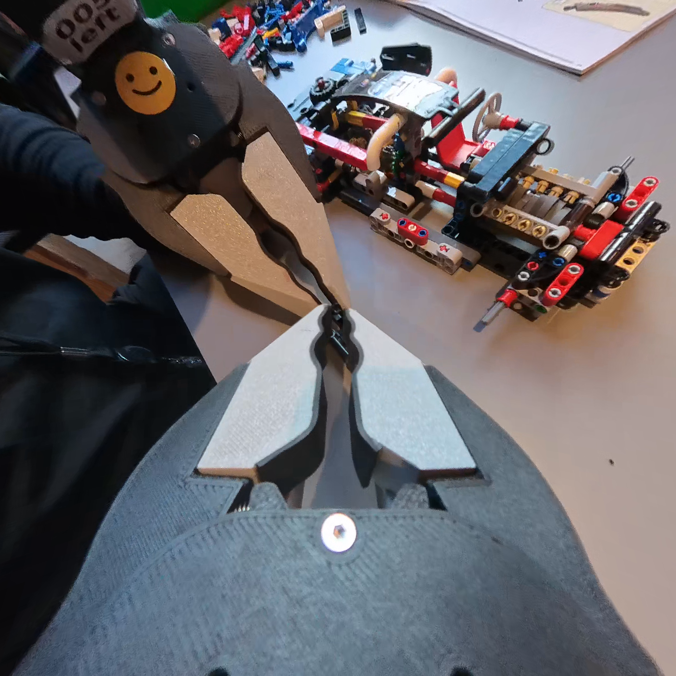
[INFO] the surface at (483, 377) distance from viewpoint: 160 millimeters.
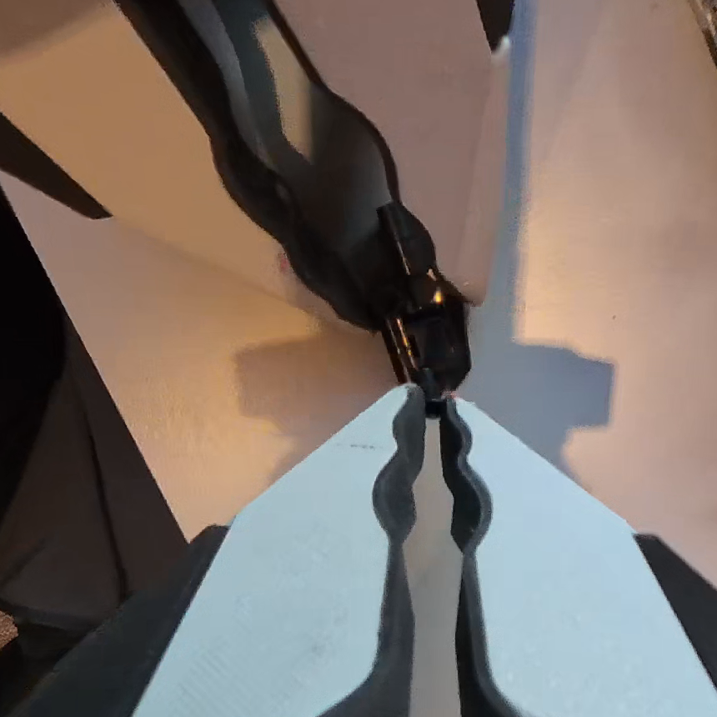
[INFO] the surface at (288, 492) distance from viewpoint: 103 millimeters.
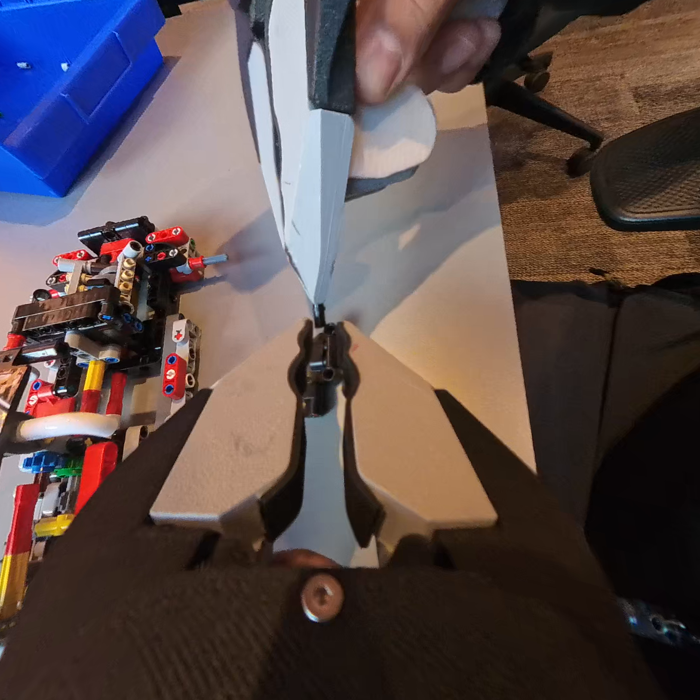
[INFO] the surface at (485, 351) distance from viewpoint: 173 millimeters.
